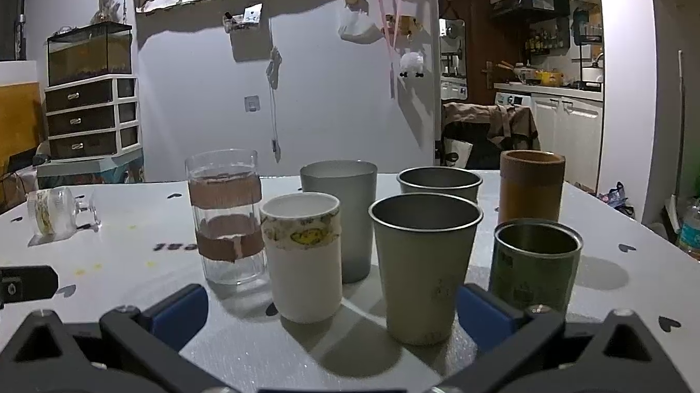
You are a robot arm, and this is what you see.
> Tell me if the white cup @ column 300, row 226 would slide into a 4.1 centimeters opening without touching the sides. Write 1 for yes and 0 for no.
0
> Tell me the actual length of the white cup @ column 300, row 226. Measure in centimeters.
~10.3 centimeters
> Quick check: how far is the white cup @ column 300, row 226 from the brown cup @ column 530, row 174, in centimeters?
~21.8 centimeters
